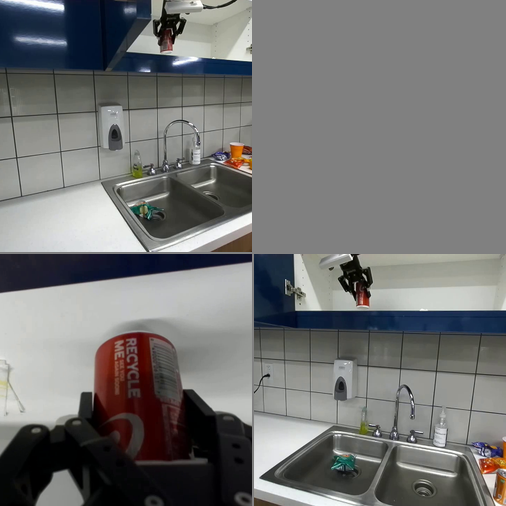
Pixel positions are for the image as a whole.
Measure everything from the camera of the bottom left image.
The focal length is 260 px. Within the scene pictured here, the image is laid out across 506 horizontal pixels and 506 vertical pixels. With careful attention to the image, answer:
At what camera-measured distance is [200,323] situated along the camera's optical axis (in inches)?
7.51

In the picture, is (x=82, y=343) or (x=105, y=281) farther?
(x=82, y=343)

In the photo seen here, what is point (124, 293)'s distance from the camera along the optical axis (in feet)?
0.545

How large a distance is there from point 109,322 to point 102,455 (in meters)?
0.122

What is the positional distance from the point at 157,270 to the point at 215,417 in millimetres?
90

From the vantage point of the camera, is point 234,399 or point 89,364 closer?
point 89,364

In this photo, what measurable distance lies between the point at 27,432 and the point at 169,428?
0.070 metres

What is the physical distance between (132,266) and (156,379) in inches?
2.86

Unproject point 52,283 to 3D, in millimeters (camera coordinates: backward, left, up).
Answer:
(-162, 48, 64)

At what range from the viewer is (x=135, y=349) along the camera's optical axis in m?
0.153

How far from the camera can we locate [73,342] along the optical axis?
0.210 meters

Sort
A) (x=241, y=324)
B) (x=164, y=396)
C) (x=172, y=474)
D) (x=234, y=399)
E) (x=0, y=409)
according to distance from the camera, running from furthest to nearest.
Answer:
(x=0, y=409) → (x=234, y=399) → (x=241, y=324) → (x=164, y=396) → (x=172, y=474)

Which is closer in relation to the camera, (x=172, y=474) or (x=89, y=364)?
(x=172, y=474)

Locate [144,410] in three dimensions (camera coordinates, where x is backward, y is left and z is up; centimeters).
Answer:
(-13.5, -0.9, -1.6)

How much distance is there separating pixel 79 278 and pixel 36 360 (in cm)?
10.1

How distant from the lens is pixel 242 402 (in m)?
0.296

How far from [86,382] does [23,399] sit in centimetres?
9.7

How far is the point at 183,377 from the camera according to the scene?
254 millimetres

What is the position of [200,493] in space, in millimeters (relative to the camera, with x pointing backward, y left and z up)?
(-85, -23, -36)

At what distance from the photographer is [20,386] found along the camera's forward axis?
27.6cm

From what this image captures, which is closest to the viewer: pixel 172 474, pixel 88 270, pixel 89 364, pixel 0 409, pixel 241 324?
pixel 172 474

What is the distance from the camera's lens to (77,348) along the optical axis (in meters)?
0.216

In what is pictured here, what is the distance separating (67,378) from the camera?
10.21 inches
